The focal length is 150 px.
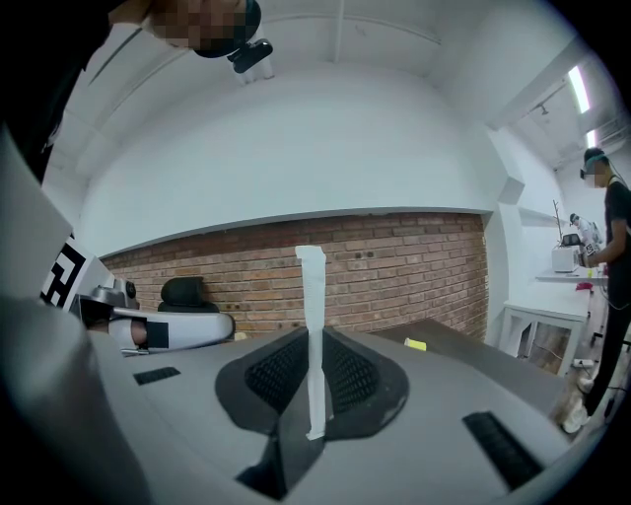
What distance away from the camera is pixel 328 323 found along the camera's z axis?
763mm

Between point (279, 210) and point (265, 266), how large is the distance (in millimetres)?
315

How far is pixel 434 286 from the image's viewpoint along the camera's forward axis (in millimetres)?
780

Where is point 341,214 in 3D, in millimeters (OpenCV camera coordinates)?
(124, -194, 743)

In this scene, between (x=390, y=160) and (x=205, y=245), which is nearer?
(x=390, y=160)

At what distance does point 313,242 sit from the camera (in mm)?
802

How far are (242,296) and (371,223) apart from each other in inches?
33.04

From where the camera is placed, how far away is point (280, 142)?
71.7cm

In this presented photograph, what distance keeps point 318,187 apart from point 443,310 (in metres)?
1.062

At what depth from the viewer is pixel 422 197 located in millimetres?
693

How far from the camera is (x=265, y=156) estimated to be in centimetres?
70.9

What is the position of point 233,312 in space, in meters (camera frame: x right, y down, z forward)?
(-0.488, 0.346, 0.771)

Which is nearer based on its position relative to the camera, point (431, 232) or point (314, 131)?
point (314, 131)

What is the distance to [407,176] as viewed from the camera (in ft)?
2.307

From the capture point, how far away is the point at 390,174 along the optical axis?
27.67 inches

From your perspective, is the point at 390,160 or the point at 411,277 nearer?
the point at 390,160

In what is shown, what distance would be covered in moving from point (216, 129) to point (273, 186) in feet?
2.293

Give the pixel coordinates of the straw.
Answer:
(314,325)
